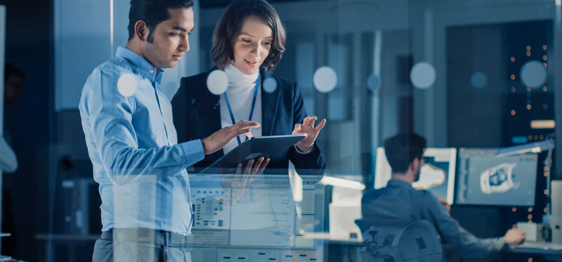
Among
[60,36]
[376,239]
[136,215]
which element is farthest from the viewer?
[60,36]

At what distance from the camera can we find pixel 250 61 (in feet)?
8.47

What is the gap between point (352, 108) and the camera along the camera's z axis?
4260mm

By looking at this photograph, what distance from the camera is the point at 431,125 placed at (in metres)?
4.45

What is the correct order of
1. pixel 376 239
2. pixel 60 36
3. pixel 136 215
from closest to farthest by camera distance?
pixel 136 215 → pixel 376 239 → pixel 60 36

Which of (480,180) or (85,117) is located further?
(480,180)

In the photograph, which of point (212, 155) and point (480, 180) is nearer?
point (212, 155)

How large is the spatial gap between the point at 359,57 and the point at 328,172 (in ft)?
6.78

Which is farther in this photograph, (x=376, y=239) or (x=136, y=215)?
(x=376, y=239)

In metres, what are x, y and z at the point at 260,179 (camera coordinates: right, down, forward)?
(-0.08, 0.18, 2.51)

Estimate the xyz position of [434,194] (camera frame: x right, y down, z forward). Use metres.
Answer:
(0.75, 0.31, 3.28)

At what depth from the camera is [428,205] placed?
319 centimetres

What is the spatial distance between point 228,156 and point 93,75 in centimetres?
58

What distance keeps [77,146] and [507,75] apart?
8.25 ft

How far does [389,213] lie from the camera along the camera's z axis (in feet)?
10.2

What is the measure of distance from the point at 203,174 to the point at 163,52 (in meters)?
0.47

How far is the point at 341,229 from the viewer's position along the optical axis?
3.11 metres

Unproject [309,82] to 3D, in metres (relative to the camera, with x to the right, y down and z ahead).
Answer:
(0.12, -0.20, 2.86)

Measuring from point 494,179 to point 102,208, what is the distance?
1903mm

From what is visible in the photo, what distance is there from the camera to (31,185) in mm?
6540

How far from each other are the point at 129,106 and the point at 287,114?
1.97 feet

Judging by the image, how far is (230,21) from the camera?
260cm

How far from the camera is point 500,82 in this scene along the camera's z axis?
4036mm
